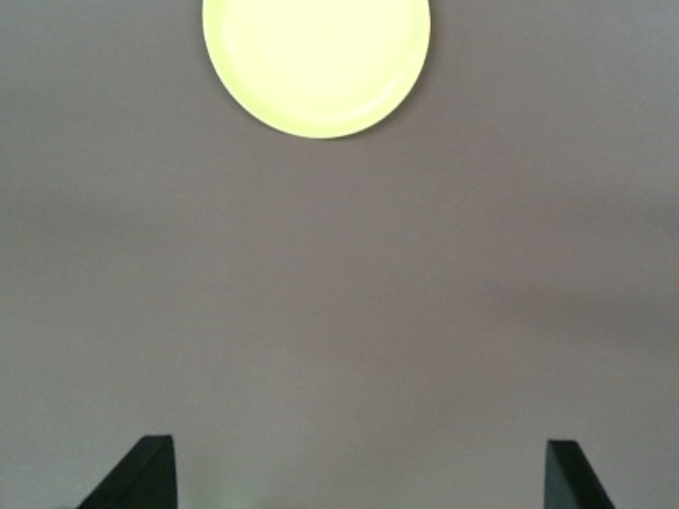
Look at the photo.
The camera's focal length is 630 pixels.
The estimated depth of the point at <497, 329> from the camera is 60.7 centimeters.
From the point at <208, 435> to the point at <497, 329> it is 32.3 centimeters.
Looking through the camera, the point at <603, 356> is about 60.5 centimeters away.
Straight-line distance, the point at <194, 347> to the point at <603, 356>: 40.8 centimeters.
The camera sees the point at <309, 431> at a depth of 67.2 centimeters.
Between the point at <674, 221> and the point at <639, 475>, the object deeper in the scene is the point at <639, 475>.
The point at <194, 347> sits 65.0 centimeters from the camera.
